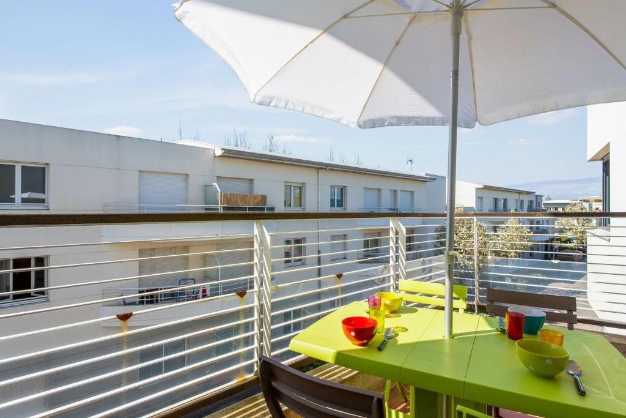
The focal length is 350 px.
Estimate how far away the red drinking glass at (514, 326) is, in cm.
149.0
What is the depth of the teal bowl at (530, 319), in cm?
155.6
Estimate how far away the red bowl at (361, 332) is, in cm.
141.7
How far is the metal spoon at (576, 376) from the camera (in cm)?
118.8
